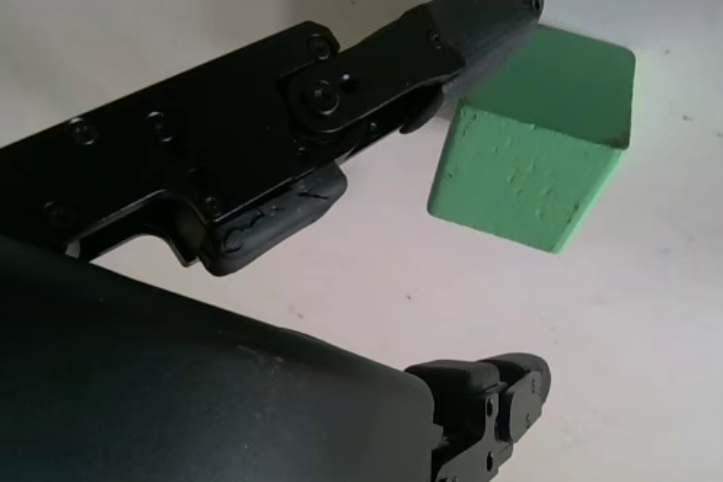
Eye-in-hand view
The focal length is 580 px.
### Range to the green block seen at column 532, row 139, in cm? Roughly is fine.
16

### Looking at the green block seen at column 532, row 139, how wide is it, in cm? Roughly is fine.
5

